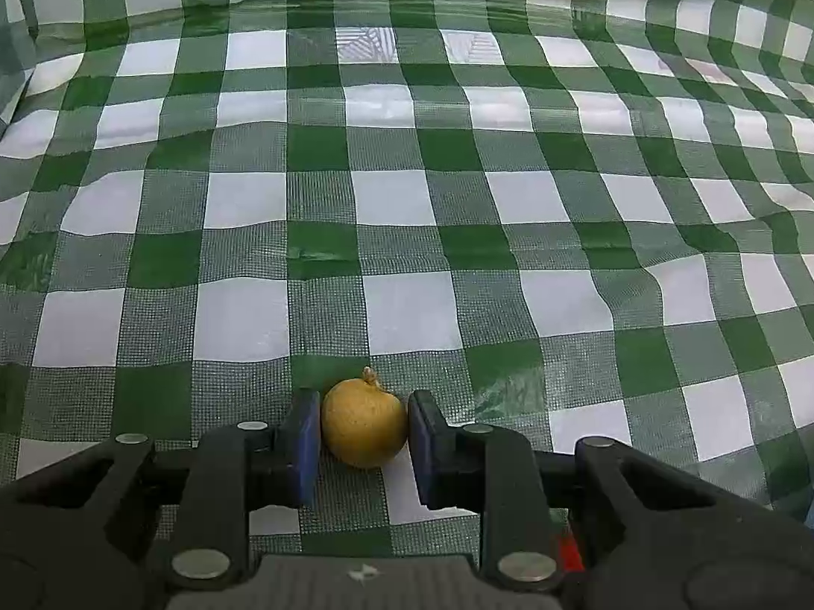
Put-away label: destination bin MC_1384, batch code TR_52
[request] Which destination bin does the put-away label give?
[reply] Bin MC_1384
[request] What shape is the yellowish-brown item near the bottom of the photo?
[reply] Round, with a small stem-like tip
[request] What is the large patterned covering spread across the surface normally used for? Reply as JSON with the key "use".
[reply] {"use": "covering and protecting a table"}
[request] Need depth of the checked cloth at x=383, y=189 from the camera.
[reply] Estimated at 235 mm.
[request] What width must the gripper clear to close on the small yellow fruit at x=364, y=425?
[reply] Maybe 25 mm.
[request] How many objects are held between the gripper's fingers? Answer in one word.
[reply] One
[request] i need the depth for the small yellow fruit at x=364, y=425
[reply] 137 mm.
